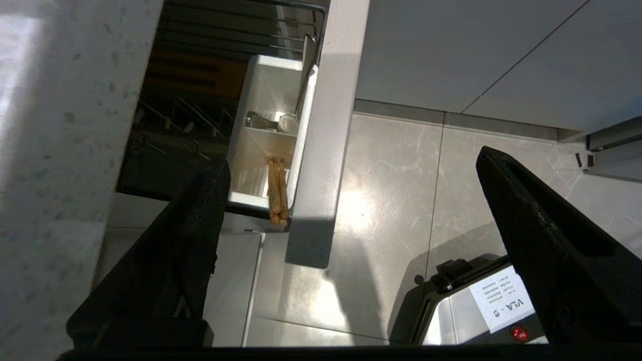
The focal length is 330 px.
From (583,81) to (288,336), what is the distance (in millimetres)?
862

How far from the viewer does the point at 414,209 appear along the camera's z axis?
87.5 centimetres

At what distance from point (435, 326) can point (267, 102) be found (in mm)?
507

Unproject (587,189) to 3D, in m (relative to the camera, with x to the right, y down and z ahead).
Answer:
(0.710, 0.008, 0.846)

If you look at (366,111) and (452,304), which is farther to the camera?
(366,111)

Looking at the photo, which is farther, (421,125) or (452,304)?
(421,125)

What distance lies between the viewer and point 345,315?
842 mm

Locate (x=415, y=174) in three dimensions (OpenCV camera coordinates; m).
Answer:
(0.262, -0.033, 0.890)

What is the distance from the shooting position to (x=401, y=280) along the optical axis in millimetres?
848

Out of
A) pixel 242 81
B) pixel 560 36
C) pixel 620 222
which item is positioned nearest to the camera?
pixel 242 81

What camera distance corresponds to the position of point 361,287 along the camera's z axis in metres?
0.85

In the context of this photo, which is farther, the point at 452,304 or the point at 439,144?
the point at 439,144

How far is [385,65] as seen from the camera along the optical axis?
2.100ft

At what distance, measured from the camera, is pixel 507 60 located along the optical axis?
1.880 ft

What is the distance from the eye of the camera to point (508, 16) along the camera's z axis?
47.0 cm

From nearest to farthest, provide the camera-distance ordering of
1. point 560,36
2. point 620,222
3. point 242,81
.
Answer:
1. point 242,81
2. point 560,36
3. point 620,222

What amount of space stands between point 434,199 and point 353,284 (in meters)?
0.31

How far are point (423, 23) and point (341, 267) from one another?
603 millimetres

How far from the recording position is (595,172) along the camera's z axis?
2.694 feet

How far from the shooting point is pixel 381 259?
2.819ft

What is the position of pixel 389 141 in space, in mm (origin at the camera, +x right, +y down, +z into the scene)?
(196, -126, 905)

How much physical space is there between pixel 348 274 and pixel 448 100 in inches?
19.75

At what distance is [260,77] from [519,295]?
600mm
